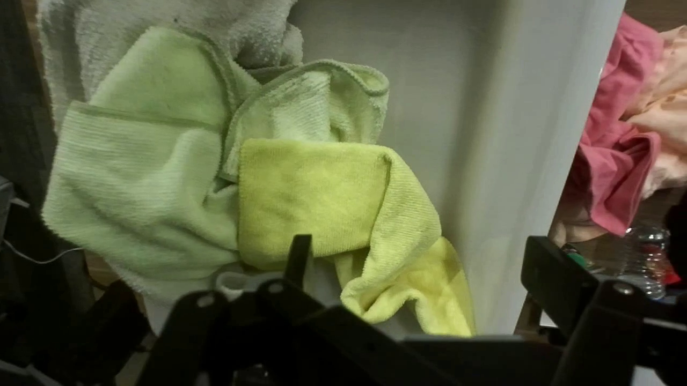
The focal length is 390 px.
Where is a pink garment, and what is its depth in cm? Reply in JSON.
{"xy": [616, 153], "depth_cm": 47.4}
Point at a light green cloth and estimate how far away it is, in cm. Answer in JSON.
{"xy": [141, 200], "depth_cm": 23.0}
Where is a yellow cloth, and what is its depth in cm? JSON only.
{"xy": [337, 192], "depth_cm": 26.5}
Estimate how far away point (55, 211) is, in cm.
23.4
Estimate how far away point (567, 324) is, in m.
0.130
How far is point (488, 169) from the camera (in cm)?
30.2
